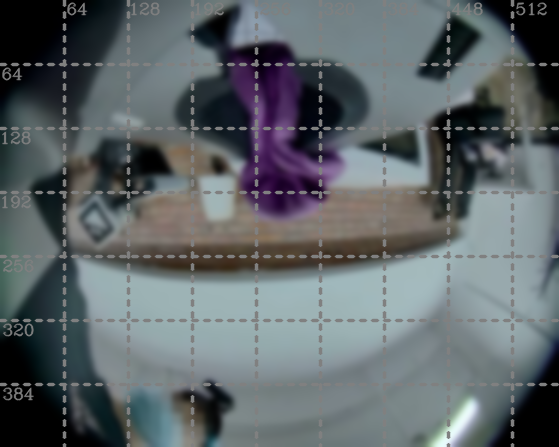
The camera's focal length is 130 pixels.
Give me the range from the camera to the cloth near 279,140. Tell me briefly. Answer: Close to 90 millimeters.
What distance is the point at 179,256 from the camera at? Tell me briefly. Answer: Roughly 661 millimeters from the viewpoint.
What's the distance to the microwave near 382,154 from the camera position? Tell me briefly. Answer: 175 millimeters from the camera.
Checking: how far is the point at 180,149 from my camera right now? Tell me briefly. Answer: Around 550 millimeters.
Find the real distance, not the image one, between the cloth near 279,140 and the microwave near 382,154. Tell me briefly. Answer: ~207 millimeters
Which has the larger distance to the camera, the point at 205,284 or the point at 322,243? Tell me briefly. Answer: I think the point at 322,243.
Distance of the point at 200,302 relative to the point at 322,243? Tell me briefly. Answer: About 744 millimeters.
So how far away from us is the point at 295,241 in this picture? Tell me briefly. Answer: Roughly 713 millimeters from the viewpoint.
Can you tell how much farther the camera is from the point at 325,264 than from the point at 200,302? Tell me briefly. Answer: 183 millimeters behind.
